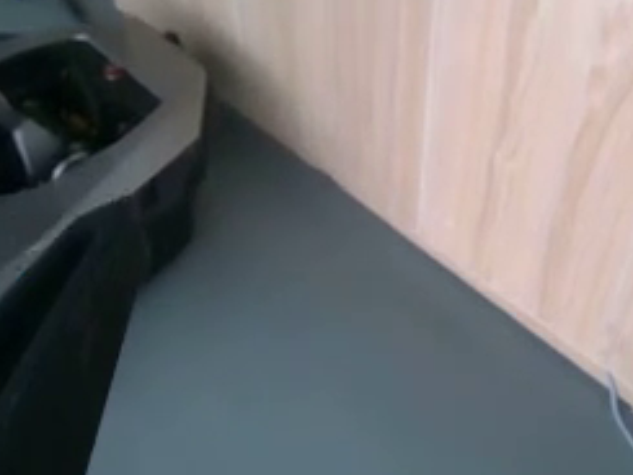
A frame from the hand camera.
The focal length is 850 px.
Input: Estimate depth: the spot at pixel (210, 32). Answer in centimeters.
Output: About 130 cm
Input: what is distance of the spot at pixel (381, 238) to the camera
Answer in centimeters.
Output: About 125 cm
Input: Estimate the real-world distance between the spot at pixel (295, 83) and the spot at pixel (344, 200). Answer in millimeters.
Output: About 197 mm
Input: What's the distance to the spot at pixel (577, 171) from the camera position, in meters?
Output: About 0.90 m
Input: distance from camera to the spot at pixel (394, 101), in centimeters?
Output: About 107 cm
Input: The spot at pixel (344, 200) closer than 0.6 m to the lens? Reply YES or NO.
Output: NO
